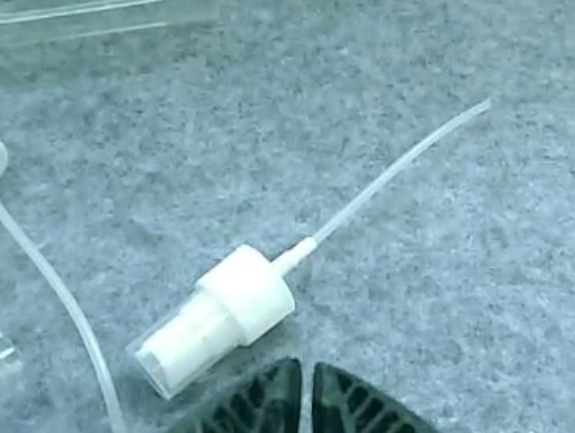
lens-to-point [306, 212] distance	22.1 centimetres
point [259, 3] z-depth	28.6 centimetres
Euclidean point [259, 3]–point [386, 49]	5.6 centimetres
